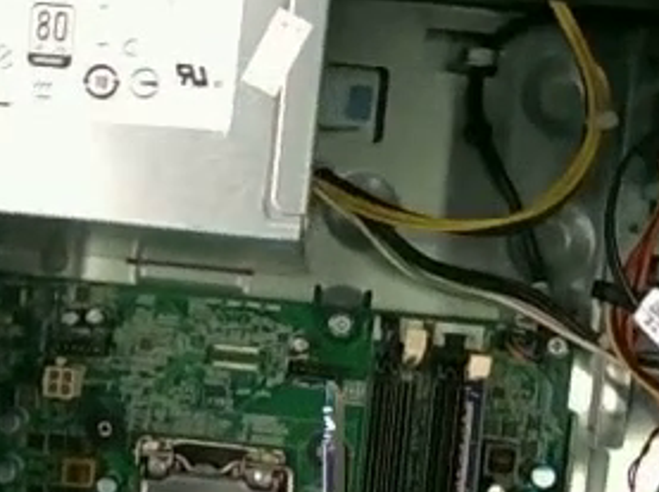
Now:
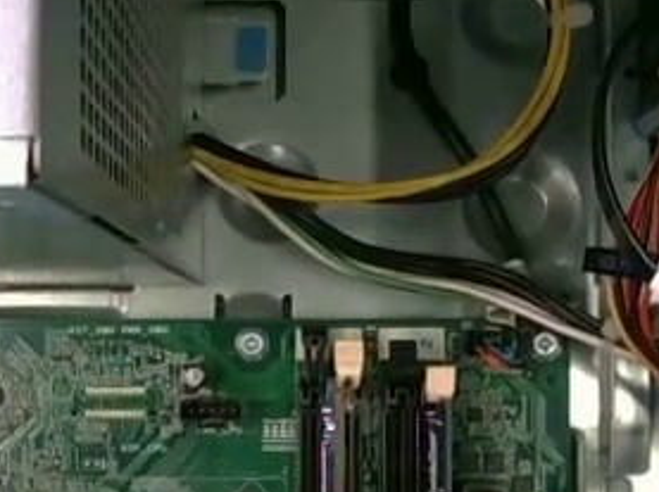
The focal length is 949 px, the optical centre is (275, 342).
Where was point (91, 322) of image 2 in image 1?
[224, 296]
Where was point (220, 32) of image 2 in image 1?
[337, 87]
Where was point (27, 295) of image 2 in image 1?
[173, 270]
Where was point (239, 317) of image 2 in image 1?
[332, 303]
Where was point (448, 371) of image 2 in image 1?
[485, 360]
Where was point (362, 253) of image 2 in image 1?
[431, 267]
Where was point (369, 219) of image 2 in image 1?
[435, 239]
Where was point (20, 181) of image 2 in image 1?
[295, 239]
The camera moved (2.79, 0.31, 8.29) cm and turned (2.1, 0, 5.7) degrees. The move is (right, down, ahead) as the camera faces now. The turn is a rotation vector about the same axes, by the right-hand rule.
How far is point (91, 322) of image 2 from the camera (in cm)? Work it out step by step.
In image 1: (224, 296)
Lens distortion: small
Corrected for the turn = (224, 296) rotated by (-2.1, 0, -5.7) degrees = (221, 336)
Parallax in x = 221 - 91 = 130 px
Pixels from centre = 221 - 275 = -54 px
Depth = (focal length · move right - pixels from centre · move ahead) / parallax = (949 · 2.79 - (-54) · 8.29) / 130 = (2647.71 - (-447.66)) / 130 = 3095.37 / 130 = 23.8 cm
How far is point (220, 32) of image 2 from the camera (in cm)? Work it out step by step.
In image 1: (337, 87)
Lens distortion: small
Corrected for the turn = (337, 87) rotated by (-2.1, 0, -5.7) degrees = (313, 119)
Parallax in x = 313 - 220 = 93 px
Pixels from centre = 313 - 275 = 38 px
Depth = (focal length · move right - pixels from centre · move ahead) / parallax = (949 · 2.79 - 38 · 8.29) / 93 = (2647.71 - 315.02) / 93 = 2332.69 / 93 = 25.1 cm
